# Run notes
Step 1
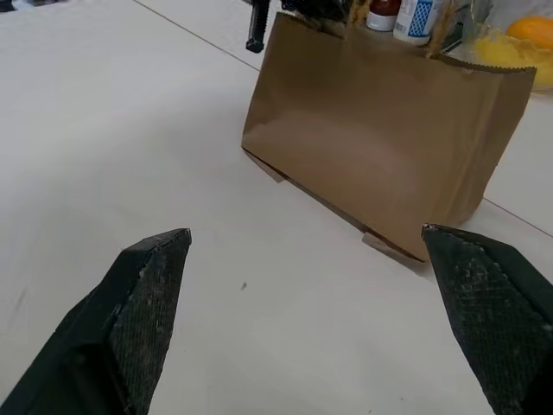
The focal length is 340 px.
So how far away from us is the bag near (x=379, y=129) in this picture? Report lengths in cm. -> Its depth is about 25.5cm.
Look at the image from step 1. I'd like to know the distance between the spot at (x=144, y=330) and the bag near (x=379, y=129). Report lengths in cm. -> ~23.0cm
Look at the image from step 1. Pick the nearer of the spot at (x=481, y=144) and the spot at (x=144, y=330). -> the spot at (x=144, y=330)
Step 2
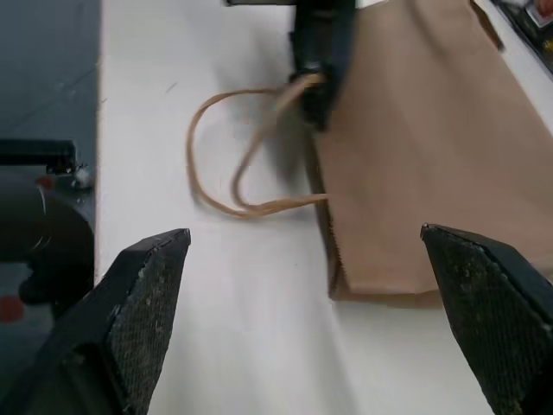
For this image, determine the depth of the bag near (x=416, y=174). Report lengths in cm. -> The depth is 18.7cm.
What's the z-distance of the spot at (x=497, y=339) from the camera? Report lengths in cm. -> Around 6.9cm.
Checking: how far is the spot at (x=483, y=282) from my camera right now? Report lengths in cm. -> I'd say 7.4cm.
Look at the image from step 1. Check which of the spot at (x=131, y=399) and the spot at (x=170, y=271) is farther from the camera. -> The spot at (x=170, y=271) is further.
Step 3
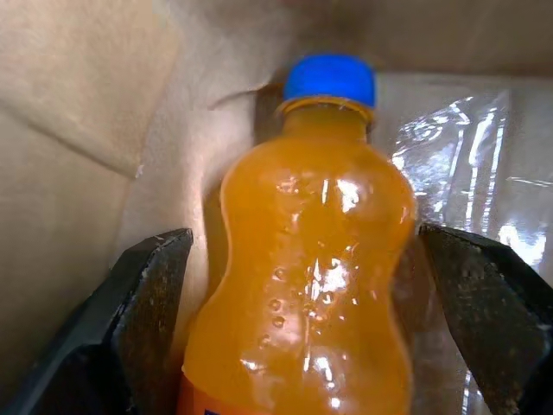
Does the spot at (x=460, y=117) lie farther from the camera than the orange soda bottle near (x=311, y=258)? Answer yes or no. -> yes
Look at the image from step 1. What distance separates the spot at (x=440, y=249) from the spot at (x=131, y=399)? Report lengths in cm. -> Close to 8.3cm.
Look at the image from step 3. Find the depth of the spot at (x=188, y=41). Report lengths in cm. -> Its depth is about 10.1cm.
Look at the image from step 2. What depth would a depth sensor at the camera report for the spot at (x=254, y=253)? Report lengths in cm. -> 18.9cm or so.
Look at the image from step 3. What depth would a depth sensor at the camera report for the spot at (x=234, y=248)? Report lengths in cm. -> About 8.9cm from the camera.
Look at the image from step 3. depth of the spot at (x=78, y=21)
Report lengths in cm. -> Roughly 7.4cm from the viewpoint.
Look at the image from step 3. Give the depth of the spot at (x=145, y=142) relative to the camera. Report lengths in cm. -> Its depth is about 9.4cm.
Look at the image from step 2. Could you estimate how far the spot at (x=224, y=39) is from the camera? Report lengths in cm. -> Looks like 26.5cm.
